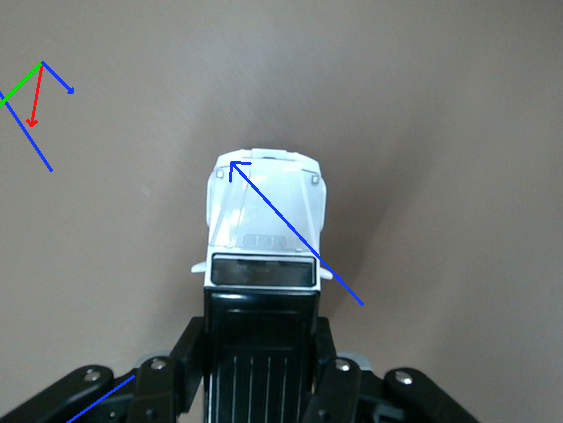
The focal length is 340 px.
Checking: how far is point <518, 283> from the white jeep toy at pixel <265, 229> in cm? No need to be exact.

16 cm

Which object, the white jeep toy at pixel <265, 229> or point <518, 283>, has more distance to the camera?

point <518, 283>

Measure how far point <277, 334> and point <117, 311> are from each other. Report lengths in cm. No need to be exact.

11 cm

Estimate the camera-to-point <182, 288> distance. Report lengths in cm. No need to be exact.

19 cm

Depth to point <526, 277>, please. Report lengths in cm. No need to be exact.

20 cm

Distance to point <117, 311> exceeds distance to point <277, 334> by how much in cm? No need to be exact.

6 cm

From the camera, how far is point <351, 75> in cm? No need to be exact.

18 cm

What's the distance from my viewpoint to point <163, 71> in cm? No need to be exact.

17 cm

